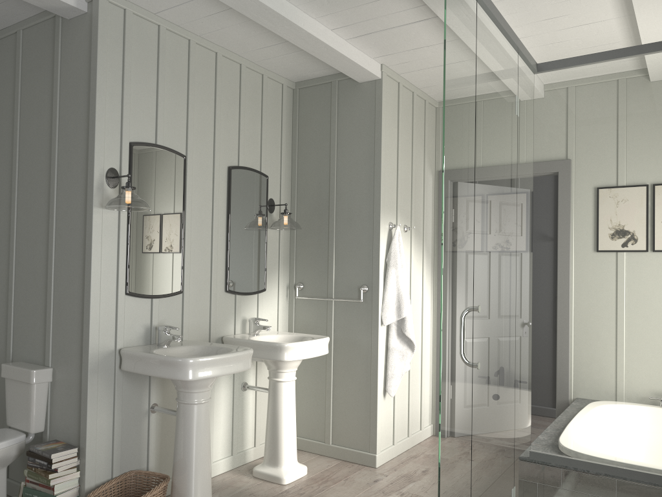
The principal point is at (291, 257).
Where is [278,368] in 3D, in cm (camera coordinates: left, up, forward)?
(8, -71, 365)

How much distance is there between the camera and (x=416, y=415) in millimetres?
4480

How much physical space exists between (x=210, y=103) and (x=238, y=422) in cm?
212

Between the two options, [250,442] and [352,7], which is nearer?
[352,7]

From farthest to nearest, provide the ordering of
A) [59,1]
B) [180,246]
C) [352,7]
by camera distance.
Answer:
[180,246]
[352,7]
[59,1]

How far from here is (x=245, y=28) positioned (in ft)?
11.2

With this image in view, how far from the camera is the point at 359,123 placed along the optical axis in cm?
408

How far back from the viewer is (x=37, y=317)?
127 inches

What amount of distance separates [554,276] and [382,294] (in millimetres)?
2396

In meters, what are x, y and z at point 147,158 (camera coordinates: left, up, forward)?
(0.81, 0.55, 3.22)

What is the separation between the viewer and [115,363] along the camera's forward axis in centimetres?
306

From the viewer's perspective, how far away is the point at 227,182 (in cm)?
379

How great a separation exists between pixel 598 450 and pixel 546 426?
0.14 metres

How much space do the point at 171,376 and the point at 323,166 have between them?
2.08 metres

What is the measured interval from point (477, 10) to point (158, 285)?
223 centimetres

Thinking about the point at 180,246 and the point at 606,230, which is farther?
the point at 180,246

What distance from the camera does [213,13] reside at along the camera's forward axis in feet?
10.6

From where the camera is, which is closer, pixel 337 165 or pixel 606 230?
pixel 606 230

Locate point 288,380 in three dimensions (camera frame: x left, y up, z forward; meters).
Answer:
(0.02, -0.79, 3.67)

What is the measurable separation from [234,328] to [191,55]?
1761 mm

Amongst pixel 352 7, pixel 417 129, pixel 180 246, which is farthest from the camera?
pixel 417 129

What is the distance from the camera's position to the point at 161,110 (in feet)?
10.9

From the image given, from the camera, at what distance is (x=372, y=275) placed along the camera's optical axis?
3978 mm
